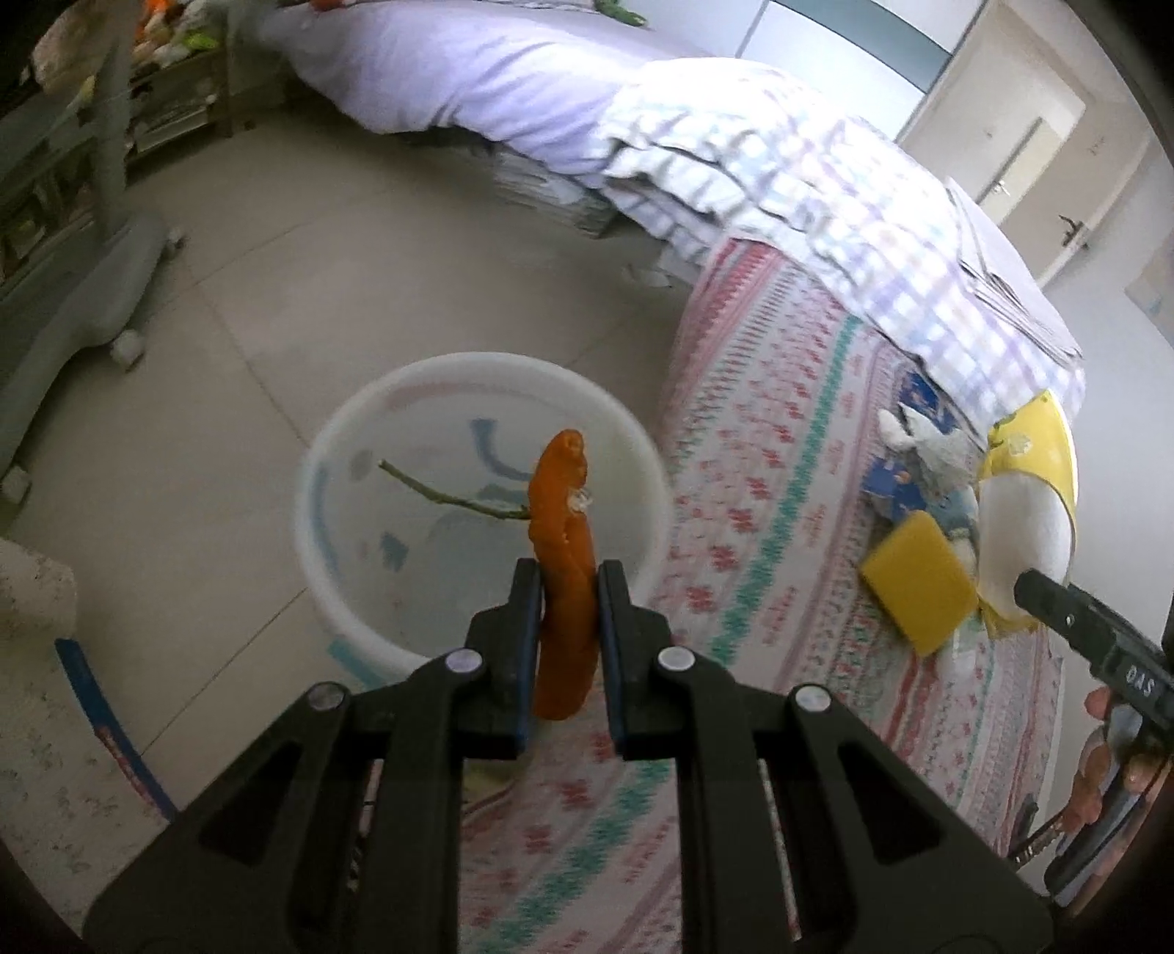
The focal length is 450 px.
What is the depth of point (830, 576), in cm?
23.7
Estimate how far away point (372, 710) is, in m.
0.064
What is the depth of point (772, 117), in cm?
32.5
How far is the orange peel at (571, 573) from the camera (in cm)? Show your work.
Real span: about 1.4 cm
Endpoints: (541, 575), (596, 573)
Span in the image = sqrt((596 - 541)^2 + (575 - 573)^2) = 55 px
Distance from the camera = focal length * real span / span in the image = 450 * 1.4 / 55 = 11.5 cm
